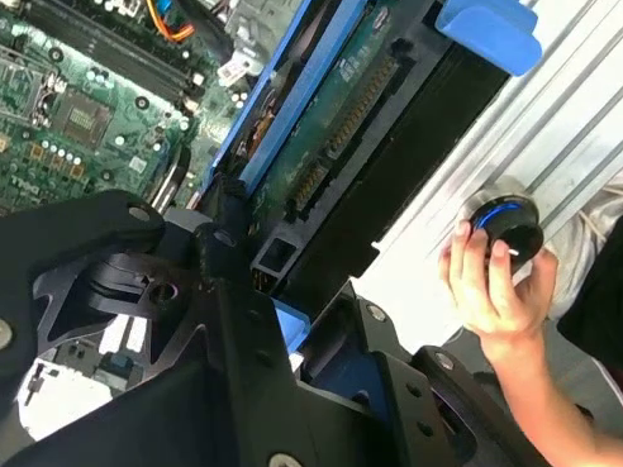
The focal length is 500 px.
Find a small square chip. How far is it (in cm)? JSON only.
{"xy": [81, 119], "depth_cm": 41.8}
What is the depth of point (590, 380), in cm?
101.4
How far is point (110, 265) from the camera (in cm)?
10.3
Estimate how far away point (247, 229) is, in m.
0.13
